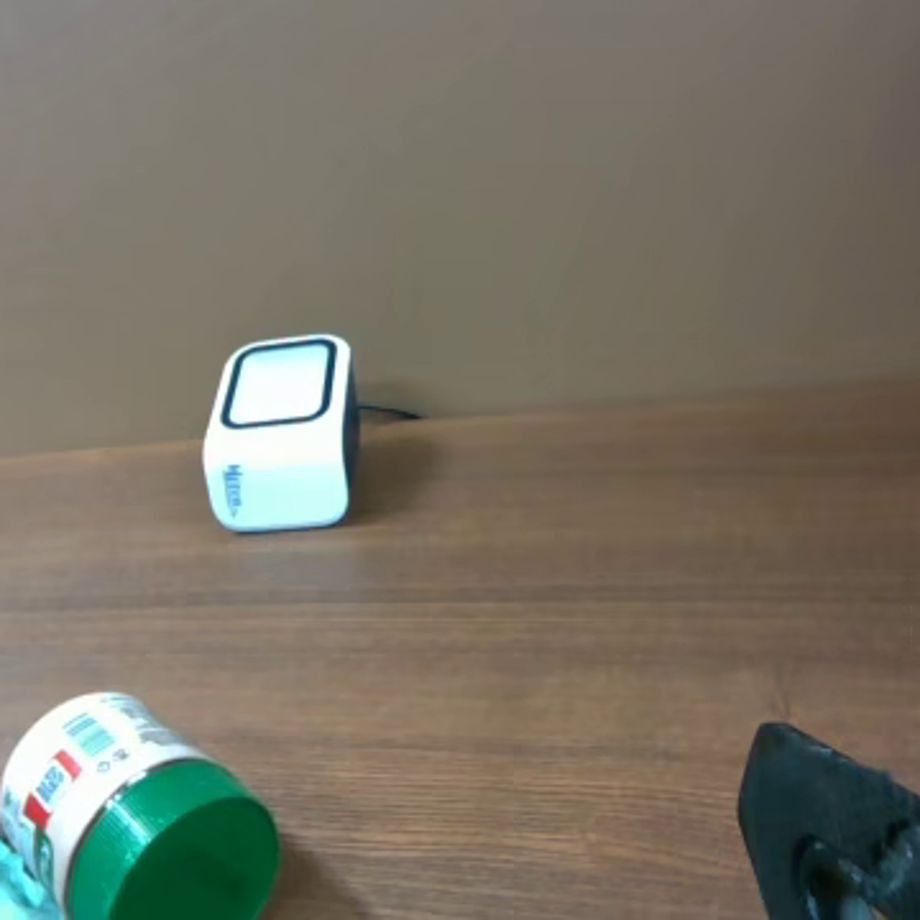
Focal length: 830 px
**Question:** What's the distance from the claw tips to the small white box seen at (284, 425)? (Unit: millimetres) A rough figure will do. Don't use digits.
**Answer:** Four hundred nineteen millimetres

